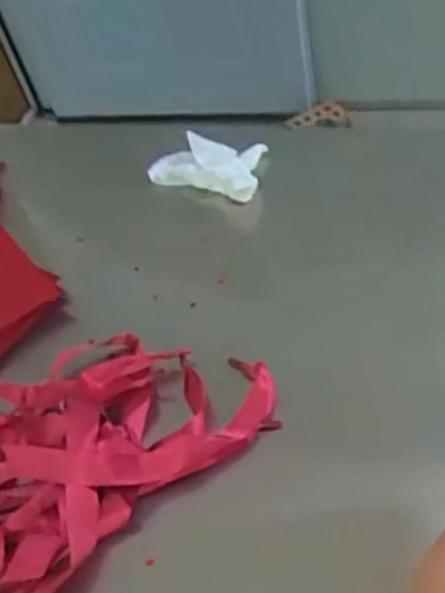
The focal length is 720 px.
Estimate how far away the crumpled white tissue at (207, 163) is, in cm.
67.8
